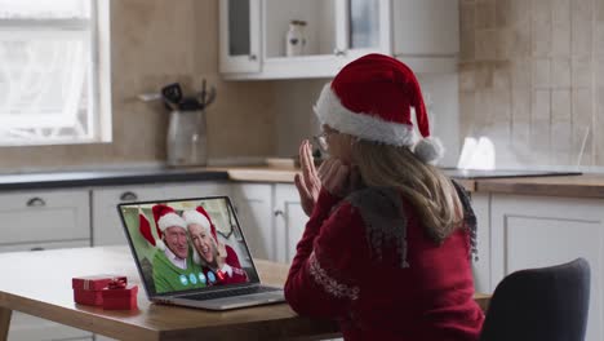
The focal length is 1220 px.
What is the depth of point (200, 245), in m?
2.643
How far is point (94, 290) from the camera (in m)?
2.543
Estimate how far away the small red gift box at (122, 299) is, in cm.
247.5
